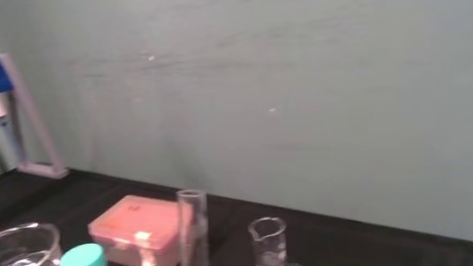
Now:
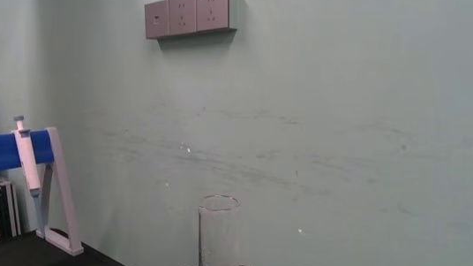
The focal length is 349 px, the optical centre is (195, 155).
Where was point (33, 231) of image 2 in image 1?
[15, 169]
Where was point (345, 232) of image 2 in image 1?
[314, 99]
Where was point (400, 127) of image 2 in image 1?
out of view
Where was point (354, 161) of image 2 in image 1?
[313, 24]
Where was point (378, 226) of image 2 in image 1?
[344, 85]
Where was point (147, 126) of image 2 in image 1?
[105, 44]
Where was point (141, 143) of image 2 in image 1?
[103, 64]
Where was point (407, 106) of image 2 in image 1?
out of view
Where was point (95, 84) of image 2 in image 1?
[40, 12]
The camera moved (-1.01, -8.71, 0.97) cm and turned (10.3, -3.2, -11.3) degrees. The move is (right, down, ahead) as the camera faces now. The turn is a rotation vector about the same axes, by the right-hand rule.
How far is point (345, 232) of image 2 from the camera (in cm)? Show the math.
Match in image 1: (314, 99)
Lens distortion: small
Without the rotation = (314, 99) rotated by (-10.3, 3.2, 11.3) degrees = (338, 188)
Parallax in y = 188 − 232 = -44 px
Pixels from centre = 188 − 155 = 33 px
Depth = (focal length × move down − pixels from centre × move ahead) ÷ parallax = (349 × (-8.71) − 33 × 0.97) ÷ (-44) = (-3039.79 − 32.01) ÷ (-44) = -3071.8 ÷ (-44) = 69.8 cm
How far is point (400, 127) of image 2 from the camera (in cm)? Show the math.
Match in image 1: out of view, so can't triangulate
Depth by eye ≈ 59.6 cm
